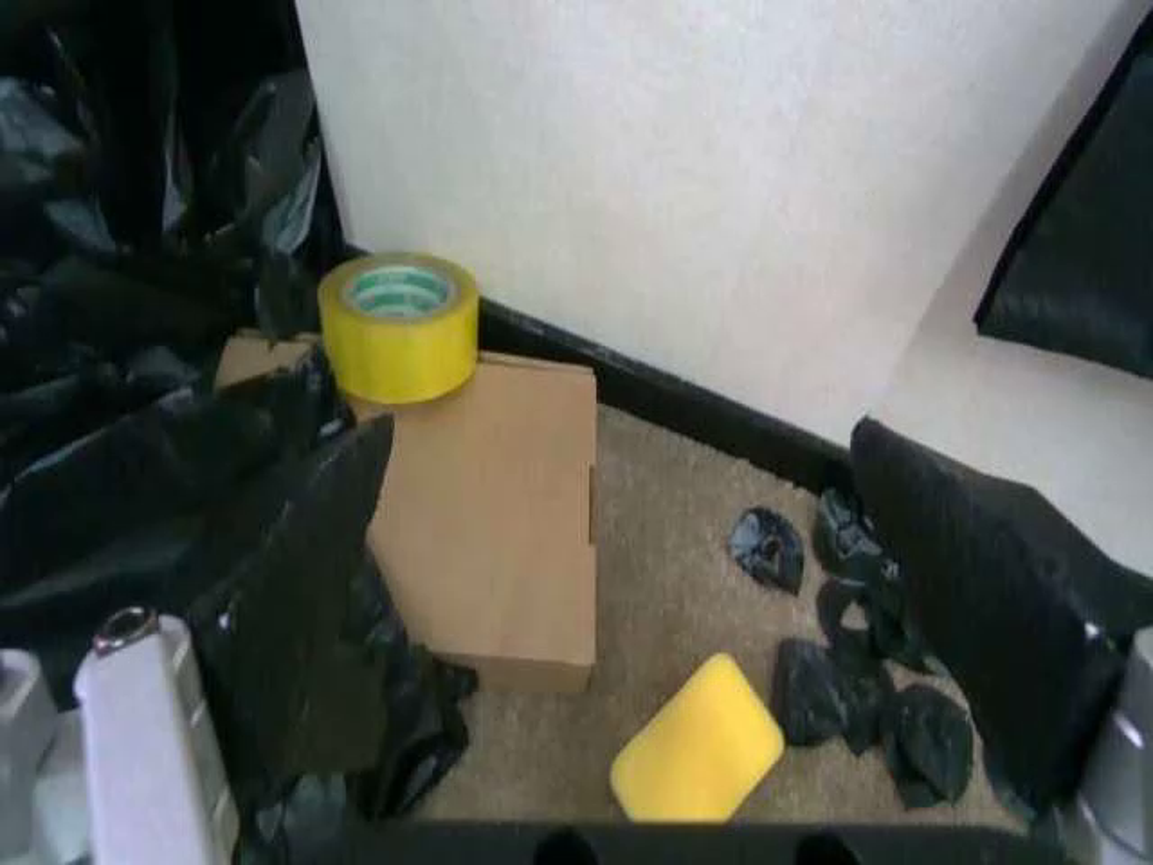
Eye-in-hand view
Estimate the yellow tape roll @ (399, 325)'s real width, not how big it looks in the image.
4 in
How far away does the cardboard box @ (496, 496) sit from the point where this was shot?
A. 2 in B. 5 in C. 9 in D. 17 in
D.
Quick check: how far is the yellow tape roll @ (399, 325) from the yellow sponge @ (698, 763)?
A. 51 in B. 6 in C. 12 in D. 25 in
C.
